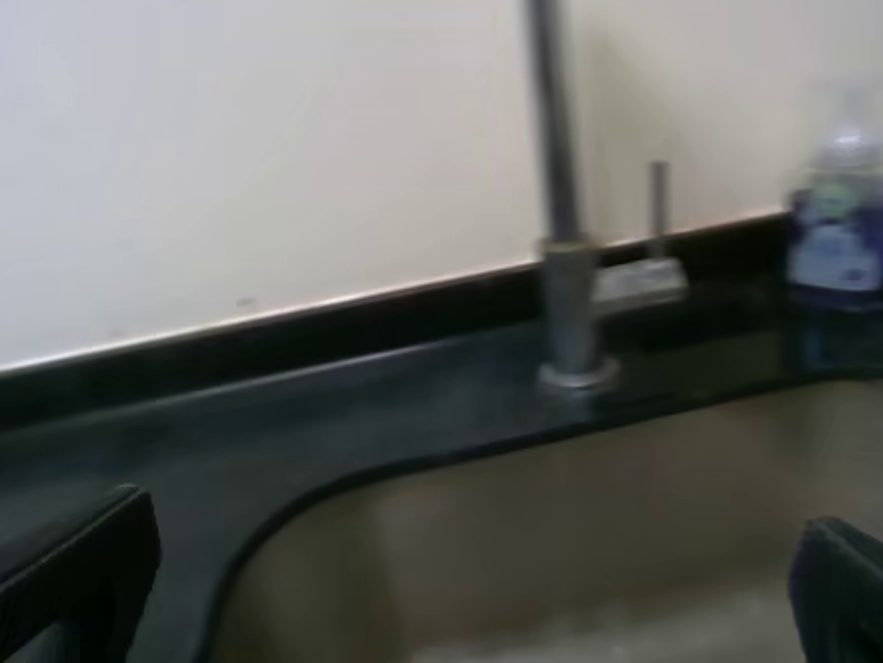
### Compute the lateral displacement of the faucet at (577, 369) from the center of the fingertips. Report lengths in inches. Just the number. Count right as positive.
+1.6

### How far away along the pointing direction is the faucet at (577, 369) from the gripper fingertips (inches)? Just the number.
8.6

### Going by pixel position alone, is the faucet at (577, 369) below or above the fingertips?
above

